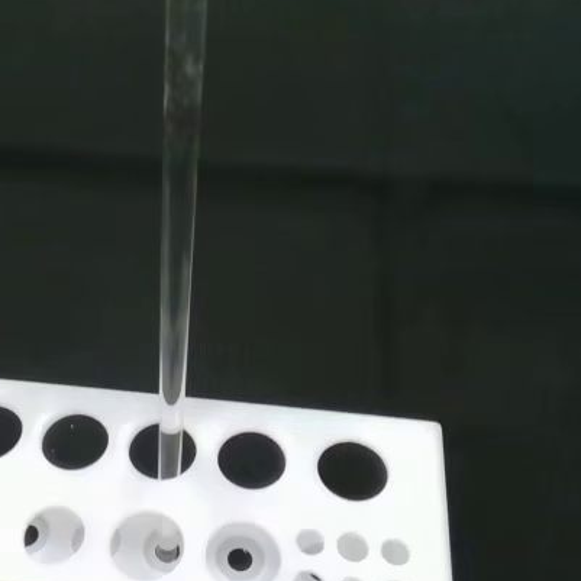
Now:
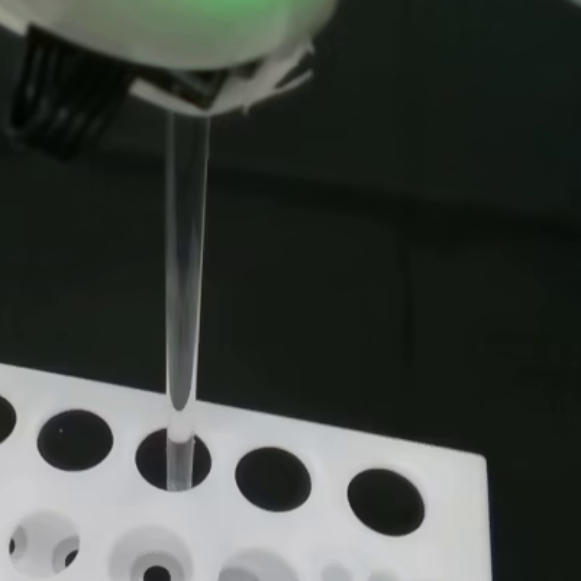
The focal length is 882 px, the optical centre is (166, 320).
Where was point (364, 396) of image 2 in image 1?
[347, 368]
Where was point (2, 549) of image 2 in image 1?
[17, 543]
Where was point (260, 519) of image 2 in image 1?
[240, 496]
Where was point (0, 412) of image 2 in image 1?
[9, 421]
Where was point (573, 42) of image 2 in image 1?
[536, 2]
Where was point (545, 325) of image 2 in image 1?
[515, 285]
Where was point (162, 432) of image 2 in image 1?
[155, 426]
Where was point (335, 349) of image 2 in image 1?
[319, 327]
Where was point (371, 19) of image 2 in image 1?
[338, 0]
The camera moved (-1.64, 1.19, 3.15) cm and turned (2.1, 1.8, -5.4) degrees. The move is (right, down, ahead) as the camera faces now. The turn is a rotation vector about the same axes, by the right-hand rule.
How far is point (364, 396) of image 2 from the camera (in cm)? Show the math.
Same point in image 1: (347, 368)
Lens distortion: small
With the camera's turn undone = (347, 368) rotated by (-2.1, -1.8, 5.4) degrees = (312, 416)
Shift in x = 312 - 364 = -52 px
Pixels from centre = 312 - 166 = 146 px
Depth = (focal length * move right - pixels from centre * move ahead) / shift = (882 * (-1.64) - 146 * 3.15) / (-52) = (-1446.48 - 459.9) / (-52) = -1906.38 / (-52) = 36.7 cm
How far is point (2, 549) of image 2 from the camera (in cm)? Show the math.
Same point in image 1: (17, 543)
Lens distortion: small
With the camera's turn undone = (17, 543) rotated by (-2.1, -1.8, 5.4) degrees = (-35, 563)
Shift in x = -35 - 2 = -37 px
Pixels from centre = -35 - 166 = -201 px
Depth = (focal length * move right - pixels from centre * move ahead) / shift = (882 * (-1.64) - (-201) * 3.15) / (-37) = (-1446.48 - (-633.15)) / (-37) = -813.33 / (-37) = 22.0 cm
